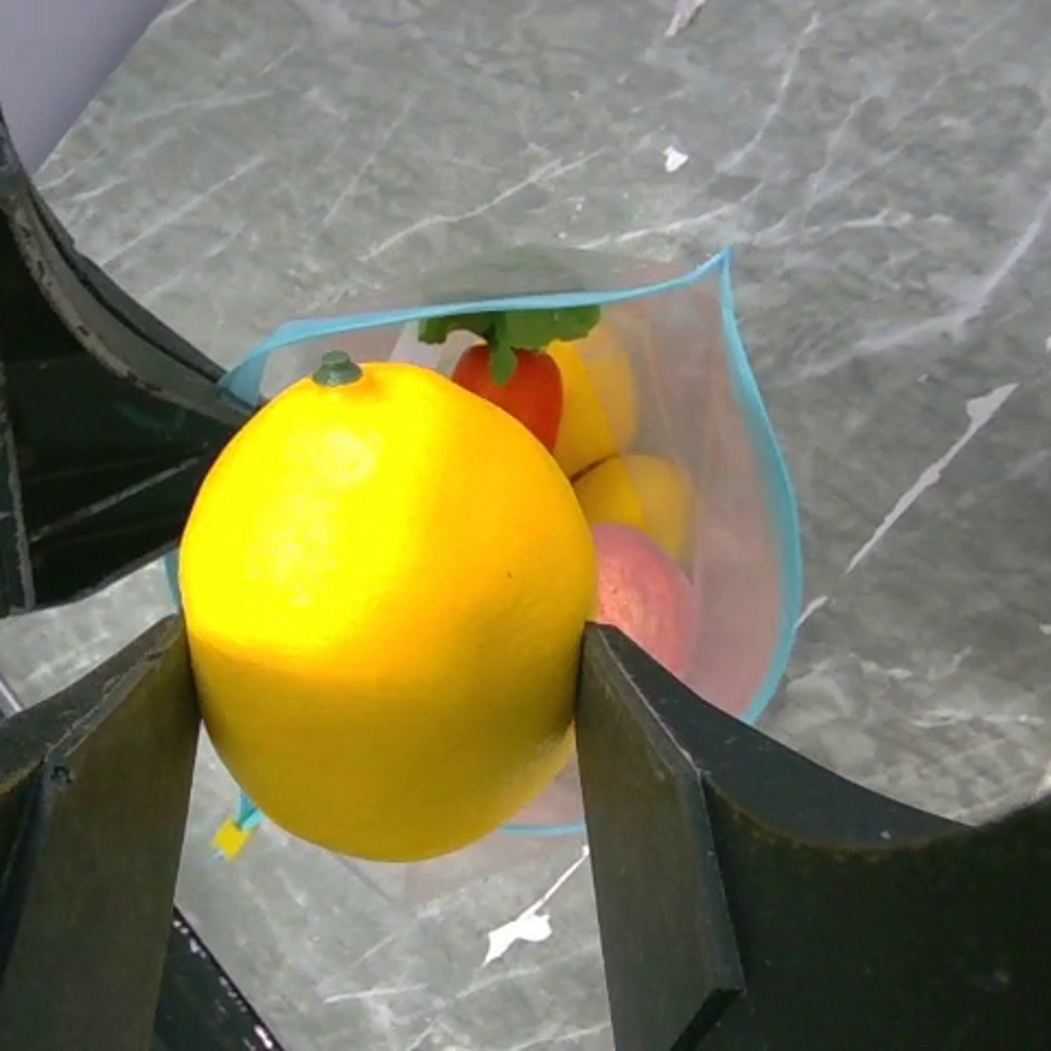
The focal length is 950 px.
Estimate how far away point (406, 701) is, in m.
0.124
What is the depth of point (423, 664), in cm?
12.3
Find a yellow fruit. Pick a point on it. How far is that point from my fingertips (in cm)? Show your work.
Where the fingertips would meet: pixel (398, 640), depth ≈ 14.9 cm
Yellow fruit: pixel (388, 574), depth ≈ 12.2 cm
Forward = object depth − fingertip depth = 12.2 − 14.9 = -2.7 cm
Right of the fingertips ≈ 0.0 cm
Down from the fingertips ≈ -1.2 cm
Distance = √(forward² + right² + down²) = √((-2.7)² + 0.0² + (-1.2)²) = 3.0 cm
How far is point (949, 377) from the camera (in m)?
0.392
